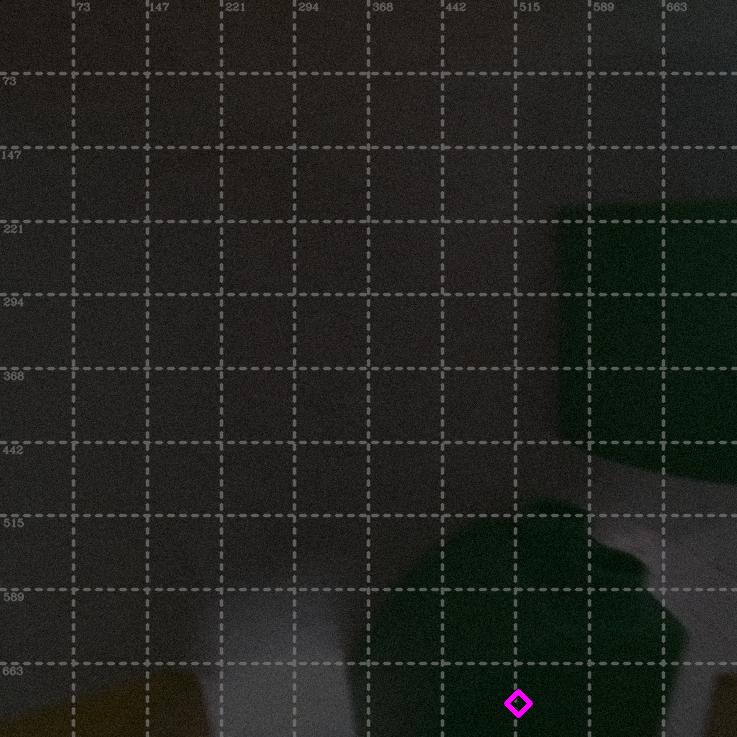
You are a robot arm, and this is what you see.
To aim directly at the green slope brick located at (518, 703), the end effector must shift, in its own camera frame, up.
